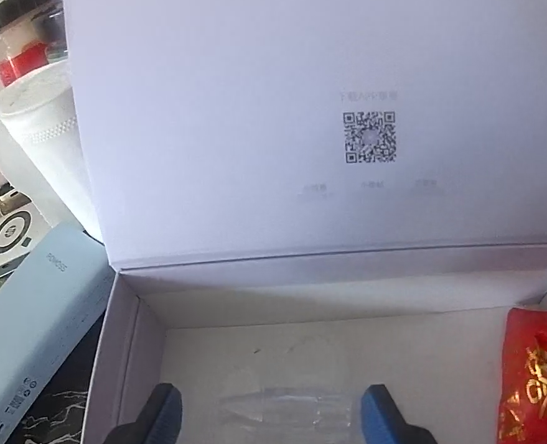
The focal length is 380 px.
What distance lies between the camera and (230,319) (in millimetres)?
188

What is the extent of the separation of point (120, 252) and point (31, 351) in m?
0.090

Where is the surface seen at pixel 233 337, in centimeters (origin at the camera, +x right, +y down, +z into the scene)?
(-2.1, 5.9, 18.9)

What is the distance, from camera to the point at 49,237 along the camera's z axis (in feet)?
0.737

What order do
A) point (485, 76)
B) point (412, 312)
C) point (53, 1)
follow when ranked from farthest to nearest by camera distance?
point (53, 1), point (412, 312), point (485, 76)

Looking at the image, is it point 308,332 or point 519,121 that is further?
point 308,332

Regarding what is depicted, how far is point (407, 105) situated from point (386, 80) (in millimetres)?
12

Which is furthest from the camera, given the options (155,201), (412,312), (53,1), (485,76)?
(53,1)

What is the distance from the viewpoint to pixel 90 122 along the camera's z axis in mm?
139

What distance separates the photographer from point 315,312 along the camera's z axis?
0.182m

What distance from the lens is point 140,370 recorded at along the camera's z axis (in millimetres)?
161

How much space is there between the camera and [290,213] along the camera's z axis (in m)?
0.145

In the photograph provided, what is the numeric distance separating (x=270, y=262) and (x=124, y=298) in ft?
0.223

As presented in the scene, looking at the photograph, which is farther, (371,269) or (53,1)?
(53,1)

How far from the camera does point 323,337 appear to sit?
183 mm

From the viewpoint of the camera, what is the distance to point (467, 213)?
0.454 feet

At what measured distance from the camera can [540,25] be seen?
4.31 inches

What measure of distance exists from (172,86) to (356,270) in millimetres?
104

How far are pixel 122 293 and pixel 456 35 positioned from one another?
0.172 m

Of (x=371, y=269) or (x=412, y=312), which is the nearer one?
(x=371, y=269)

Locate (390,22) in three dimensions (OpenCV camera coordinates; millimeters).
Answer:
(40, -73, 118)

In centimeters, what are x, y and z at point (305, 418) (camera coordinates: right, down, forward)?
(1.5, 8.9, 15.8)

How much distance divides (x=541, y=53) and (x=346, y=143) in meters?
0.091
